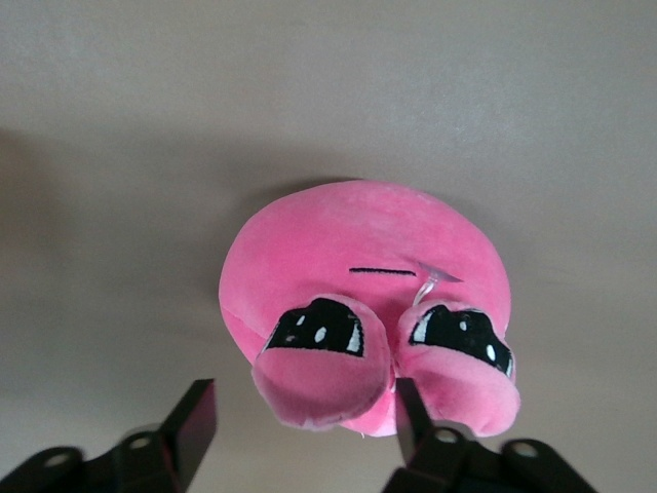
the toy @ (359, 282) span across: 179 millimetres.
